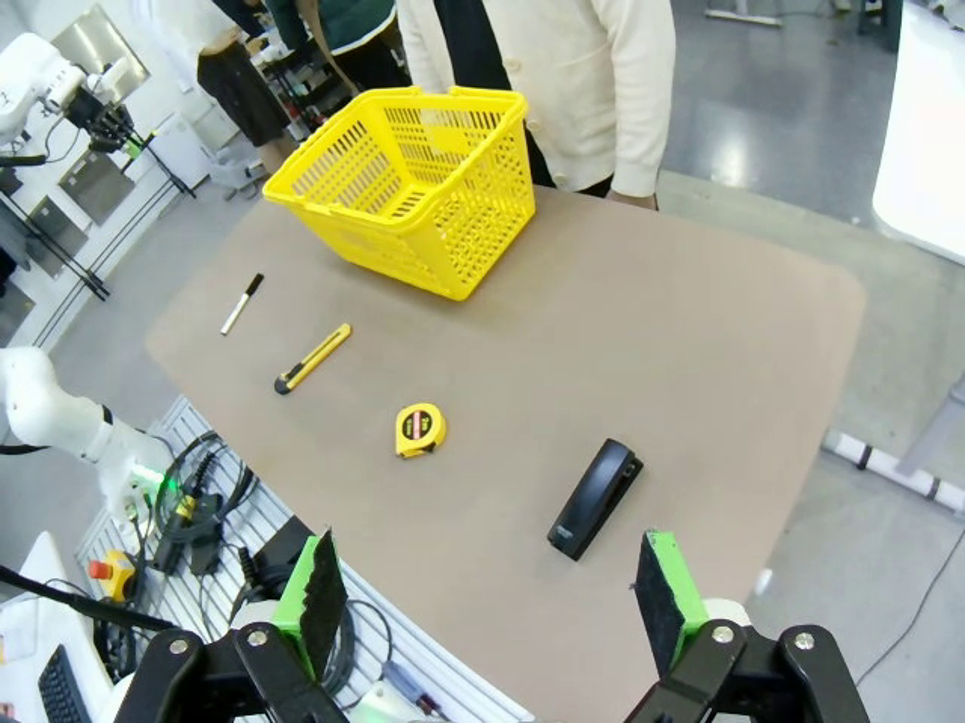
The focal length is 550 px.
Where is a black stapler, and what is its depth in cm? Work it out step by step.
Location: (593, 499)
Edge pixels: (558, 550), (628, 448)
Apparent size = √((628 − 558)² + (550 − 448)²) = 124 px
Physical size ≈ 11.5 cm
Distance = focal length × physical size / apparent size = 550 × 11.5 / 124 = 51.0 cm
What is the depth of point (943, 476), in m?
1.102
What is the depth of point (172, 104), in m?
3.465
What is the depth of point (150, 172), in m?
3.630
